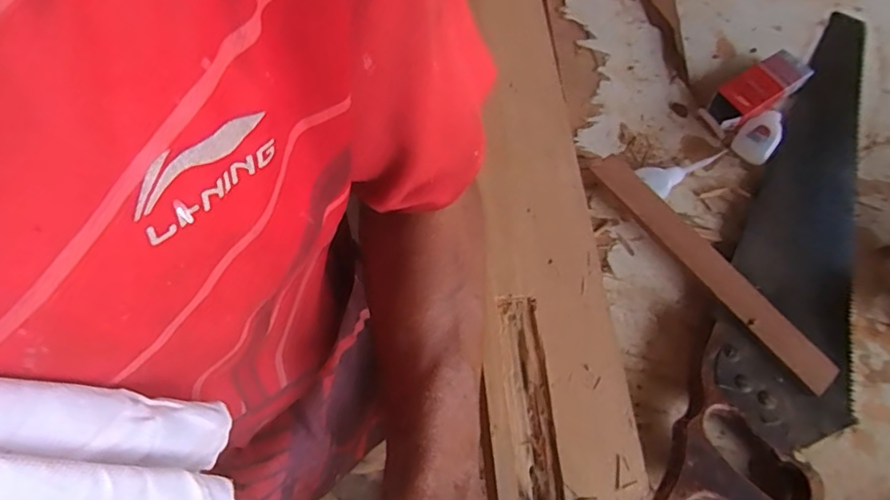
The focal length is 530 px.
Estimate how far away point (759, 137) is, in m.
0.507
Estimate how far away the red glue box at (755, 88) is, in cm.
52.8
